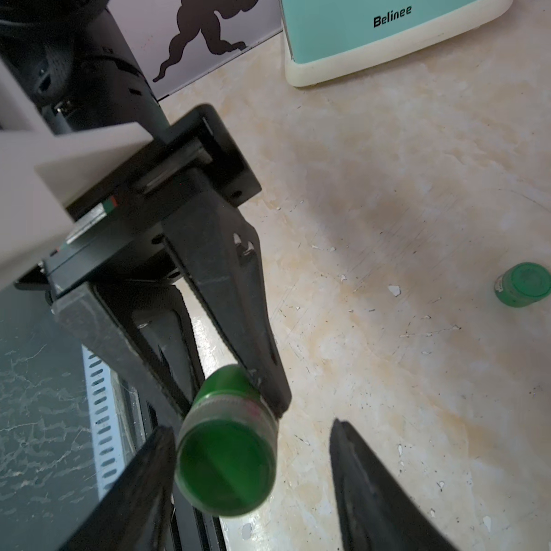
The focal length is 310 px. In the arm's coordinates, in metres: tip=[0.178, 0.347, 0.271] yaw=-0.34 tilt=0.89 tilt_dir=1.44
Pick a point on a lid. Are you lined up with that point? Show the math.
Lid: pixel (532, 280)
Where the gripper would land if it went straight down: (252, 441)
Gap right in the image ≈ 0.208 m
Gap up in the image ≈ 0.108 m
Image right, in the arm's axes = (cos(yaw), sin(yaw)) = (cos(-0.34), sin(-0.34)) = (0.943, -0.333)
Image up, in the arm's axes = (-sin(yaw), cos(yaw)) = (0.333, 0.943)
Move = gap right * image right + gap up * image up = 0.208 * (0.943, -0.333) + 0.108 * (0.333, 0.943) = (0.232, 0.033) m
New position = tip + move = (0.178, 0.347) + (0.232, 0.033) = (0.410, 0.380) m
Length of the move = sqrt(0.232^2 + 0.033^2) = 0.234 m
Lined up (within 0.02 m)? 0.234 >= 0.02, so no
